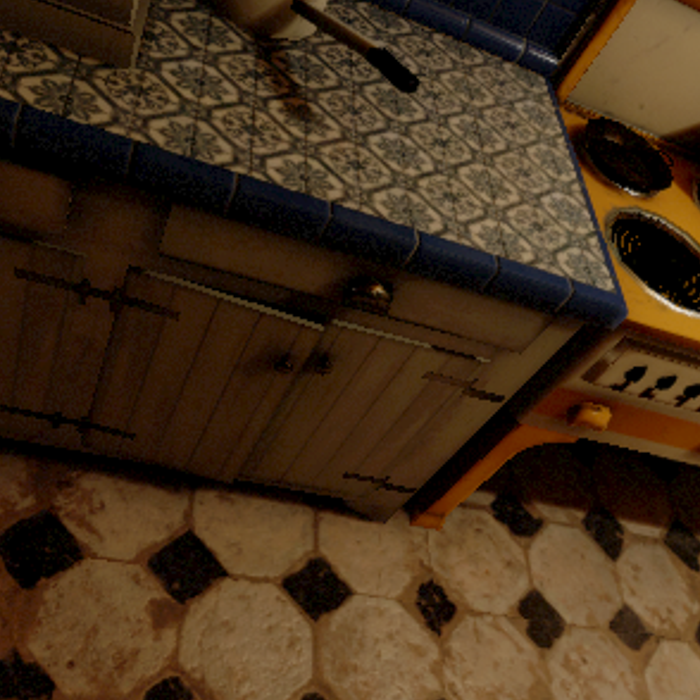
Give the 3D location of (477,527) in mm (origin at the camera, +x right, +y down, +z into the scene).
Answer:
(312, 440, 1850)

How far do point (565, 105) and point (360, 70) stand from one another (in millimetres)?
540

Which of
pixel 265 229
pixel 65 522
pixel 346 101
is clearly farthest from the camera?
pixel 65 522

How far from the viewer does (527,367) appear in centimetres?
132

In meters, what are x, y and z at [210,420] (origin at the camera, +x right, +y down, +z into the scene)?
(-0.25, 0.13, 1.37)

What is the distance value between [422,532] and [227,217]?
3.34 feet

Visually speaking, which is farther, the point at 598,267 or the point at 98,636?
the point at 98,636

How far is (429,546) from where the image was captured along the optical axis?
1.76 metres

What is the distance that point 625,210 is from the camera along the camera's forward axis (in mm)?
1446

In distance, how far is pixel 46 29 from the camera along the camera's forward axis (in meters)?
0.98

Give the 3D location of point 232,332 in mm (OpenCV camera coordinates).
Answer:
(-185, -25, 1191)

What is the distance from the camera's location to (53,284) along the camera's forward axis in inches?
44.0

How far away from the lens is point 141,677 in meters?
1.32

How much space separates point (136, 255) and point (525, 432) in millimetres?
838

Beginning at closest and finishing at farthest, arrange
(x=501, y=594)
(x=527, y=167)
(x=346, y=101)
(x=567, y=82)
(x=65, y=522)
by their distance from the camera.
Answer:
(x=346, y=101), (x=527, y=167), (x=65, y=522), (x=567, y=82), (x=501, y=594)

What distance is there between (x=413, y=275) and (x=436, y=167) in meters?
0.19

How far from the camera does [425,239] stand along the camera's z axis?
1.07 metres

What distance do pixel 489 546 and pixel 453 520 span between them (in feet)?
0.35

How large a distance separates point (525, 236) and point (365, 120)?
0.99ft

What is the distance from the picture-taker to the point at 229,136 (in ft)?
3.37

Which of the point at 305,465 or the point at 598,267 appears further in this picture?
the point at 305,465

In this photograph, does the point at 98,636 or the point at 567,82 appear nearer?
the point at 98,636

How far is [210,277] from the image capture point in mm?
1128
